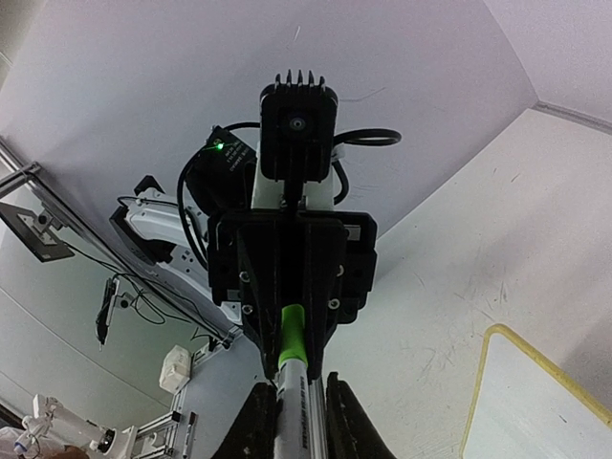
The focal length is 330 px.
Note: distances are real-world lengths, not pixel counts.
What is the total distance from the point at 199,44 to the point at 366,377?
68.6cm

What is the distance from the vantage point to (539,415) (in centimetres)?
26.0

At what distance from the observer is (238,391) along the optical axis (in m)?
0.725

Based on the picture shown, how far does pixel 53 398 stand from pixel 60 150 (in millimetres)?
779

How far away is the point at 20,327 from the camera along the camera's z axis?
1374mm

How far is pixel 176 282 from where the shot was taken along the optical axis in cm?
81.9

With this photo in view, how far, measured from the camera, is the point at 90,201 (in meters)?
0.704

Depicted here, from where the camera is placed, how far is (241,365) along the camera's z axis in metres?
0.793

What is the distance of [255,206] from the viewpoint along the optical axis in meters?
0.200

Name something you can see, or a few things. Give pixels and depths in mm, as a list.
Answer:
- barrel (292,416): 84 mm

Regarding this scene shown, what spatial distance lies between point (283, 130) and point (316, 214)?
0.188ft

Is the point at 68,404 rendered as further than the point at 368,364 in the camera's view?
Yes

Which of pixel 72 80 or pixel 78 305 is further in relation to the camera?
pixel 78 305

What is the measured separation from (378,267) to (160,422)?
32.22 inches

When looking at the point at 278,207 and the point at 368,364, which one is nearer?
the point at 278,207

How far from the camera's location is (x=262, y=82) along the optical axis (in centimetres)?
60.9

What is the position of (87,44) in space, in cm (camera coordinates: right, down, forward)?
(-45.5, -39.8, 53.3)

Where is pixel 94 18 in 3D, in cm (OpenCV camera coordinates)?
(-43.5, -44.8, 50.9)
